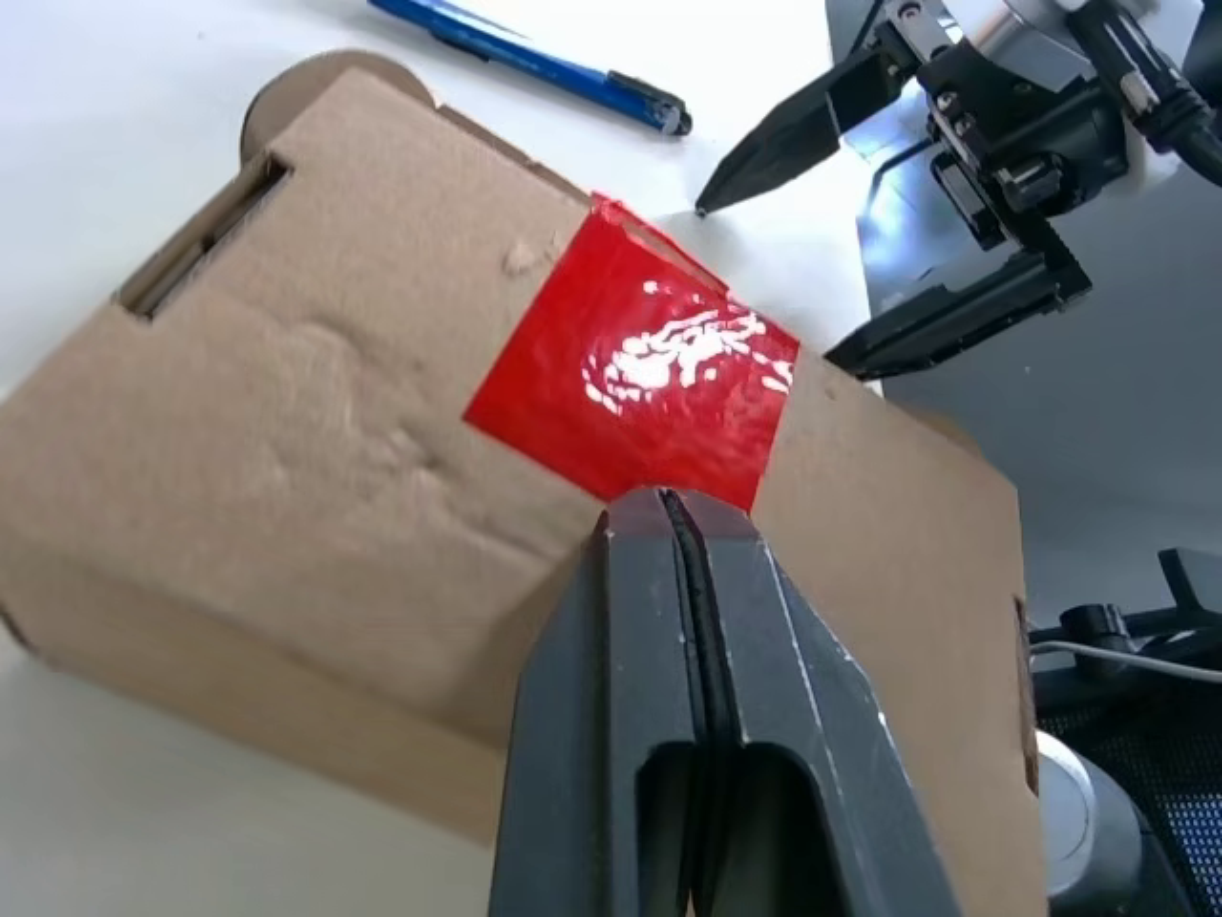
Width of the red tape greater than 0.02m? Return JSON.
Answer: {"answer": true}
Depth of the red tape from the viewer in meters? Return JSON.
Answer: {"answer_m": 0.121}
